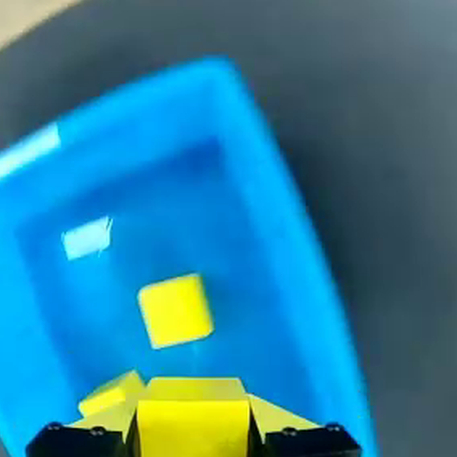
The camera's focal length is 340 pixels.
How far into the scene is the yellow cube at pixel 174,308, counting from the camera?
17.0 cm
Does the yellow cube at pixel 174,308 fit in 2 cm of space side to side? True or false?
false
